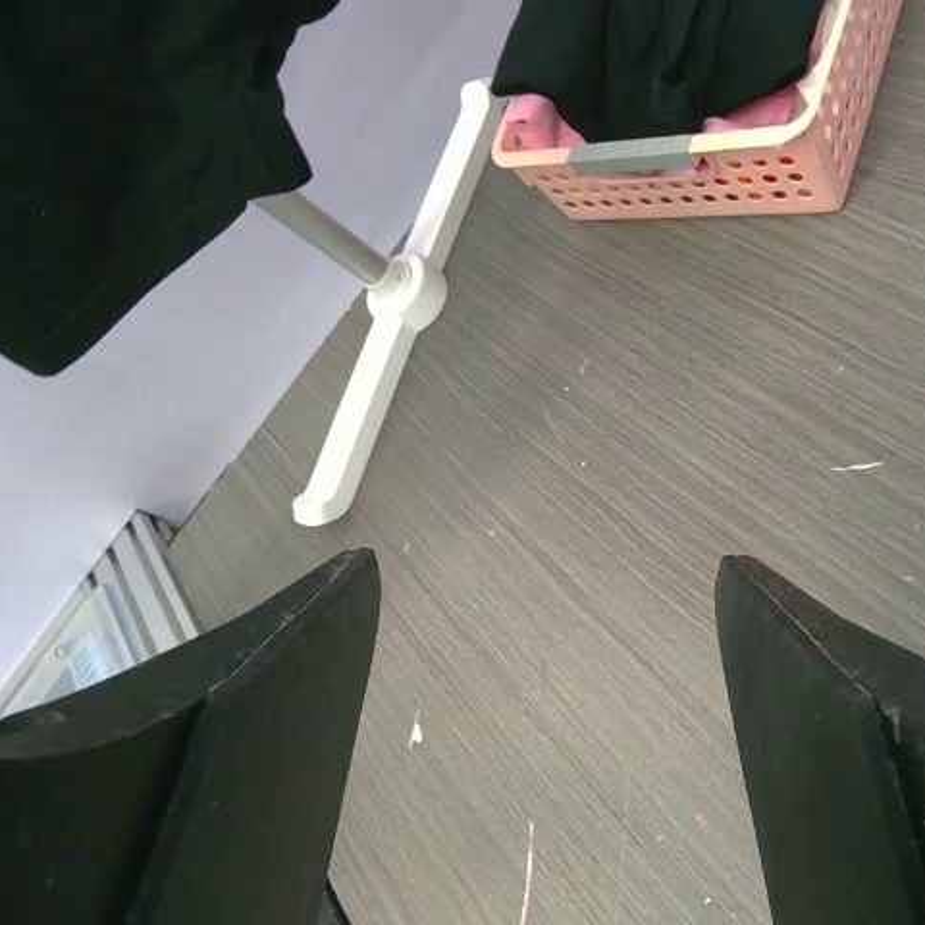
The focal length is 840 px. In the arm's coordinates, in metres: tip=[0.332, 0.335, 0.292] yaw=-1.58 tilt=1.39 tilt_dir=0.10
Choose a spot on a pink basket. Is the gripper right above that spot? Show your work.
Pink basket: pixel (769, 172)
Where the gripper would land: (876, 772)
Offset right in the image: about 0.009 m (as if seen from straight overhead; perspective puts the point's pixel left of the landing spot)
Offset up in the image: about 0.298 m
Image right, in the arm's axes = (cos(yaw), sin(yaw)) = (cos(-1.58), sin(-1.58)) = (-0.009, -1.000)
Image up, in the arm's axes = (-sin(yaw), cos(yaw)) = (1.000, -0.009)
Move = offset right * image right + offset up * image up = 0.009 * (-0.009, -1.000) + 0.298 * (1.000, -0.009) = (0.298, -0.012) m
Target = tip + move = (0.332, 0.335) + (0.298, -0.012) = (0.630, 0.323) m
Distance to move = sqrt(0.298^2 + (-0.012)^2) = 0.298 m
Lined up (within 0.02 m)? 0.298 >= 0.02, so no
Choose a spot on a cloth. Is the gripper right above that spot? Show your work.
Cloth: pixel (644, 66)
Where the gripper would land: (876, 772)
Offset right in the image: about -0.045 m
Offset up in the image: about 0.384 m
Image right, in the arm's axes = (cos(yaw), sin(yaw)) = (cos(-1.58), sin(-1.58)) = (-0.009, -1.000)
Image up, in the arm's axes = (-sin(yaw), cos(yaw)) = (1.000, -0.009)
Move = offset right * image right + offset up * image up = -0.045 * (-0.009, -1.000) + 0.384 * (1.000, -0.009) = (0.384, 0.042) m
Target = tip + move = (0.332, 0.335) + (0.384, 0.042) = (0.716, 0.377) m
Distance to move = sqrt(0.384^2 + 0.042^2) = 0.386 m
Lined up (within 0.02 m)? 0.386 >= 0.02, so no
